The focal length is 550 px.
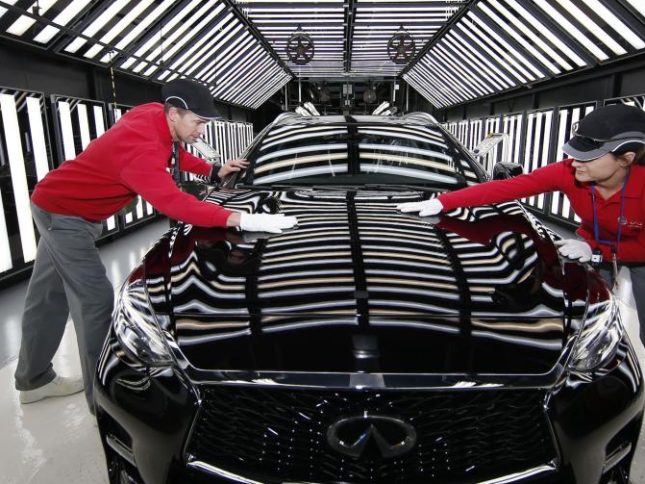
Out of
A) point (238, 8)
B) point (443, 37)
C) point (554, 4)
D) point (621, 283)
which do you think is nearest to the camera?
point (621, 283)

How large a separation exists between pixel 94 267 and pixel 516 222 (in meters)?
1.71

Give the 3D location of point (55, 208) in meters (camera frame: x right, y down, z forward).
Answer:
(-1.09, -0.14, 2.37)

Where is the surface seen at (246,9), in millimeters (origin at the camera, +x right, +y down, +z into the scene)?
(-1147, -3618, 8785)

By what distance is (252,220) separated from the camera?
1836 mm

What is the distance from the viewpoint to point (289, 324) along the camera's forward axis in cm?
128

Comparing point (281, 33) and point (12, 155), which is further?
point (281, 33)

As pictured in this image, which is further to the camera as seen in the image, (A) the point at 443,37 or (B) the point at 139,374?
(A) the point at 443,37

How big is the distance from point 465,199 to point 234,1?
7.26 metres

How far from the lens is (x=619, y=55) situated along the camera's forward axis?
6.18m

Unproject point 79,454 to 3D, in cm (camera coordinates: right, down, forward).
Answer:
(-93, 83, 218)

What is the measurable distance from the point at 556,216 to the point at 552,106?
2207 millimetres

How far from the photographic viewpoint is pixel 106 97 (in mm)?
8174

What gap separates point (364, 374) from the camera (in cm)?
115

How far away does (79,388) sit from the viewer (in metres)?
2.72

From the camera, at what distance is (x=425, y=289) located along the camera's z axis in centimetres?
140

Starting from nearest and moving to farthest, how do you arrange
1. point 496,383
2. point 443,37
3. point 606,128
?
point 496,383, point 606,128, point 443,37

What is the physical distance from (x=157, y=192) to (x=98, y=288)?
2.03 feet

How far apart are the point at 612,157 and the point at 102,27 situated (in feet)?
20.4

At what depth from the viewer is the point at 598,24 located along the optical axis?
606cm

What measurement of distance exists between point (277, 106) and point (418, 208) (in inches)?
803

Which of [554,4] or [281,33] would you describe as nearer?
[554,4]

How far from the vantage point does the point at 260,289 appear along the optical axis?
143 centimetres
